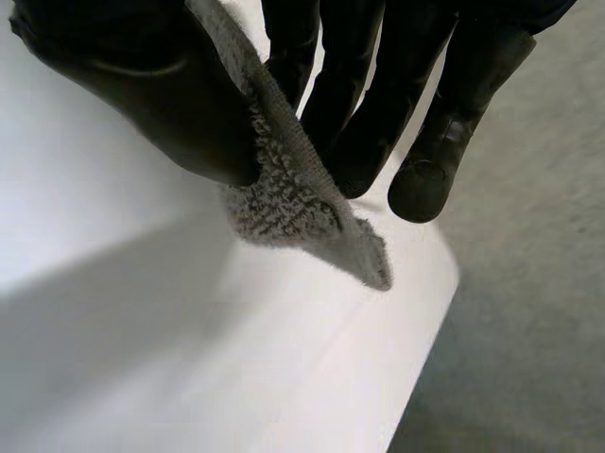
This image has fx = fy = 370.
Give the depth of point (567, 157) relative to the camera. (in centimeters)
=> About 58.2 cm.
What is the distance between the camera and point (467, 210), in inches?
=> That's 27.2 in.
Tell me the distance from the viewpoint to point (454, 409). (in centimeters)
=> Estimated at 86.1 cm.
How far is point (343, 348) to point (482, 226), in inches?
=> approx 16.6 in
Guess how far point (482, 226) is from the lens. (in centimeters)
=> Roughly 68.7 cm from the viewpoint.
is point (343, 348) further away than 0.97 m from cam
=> No.
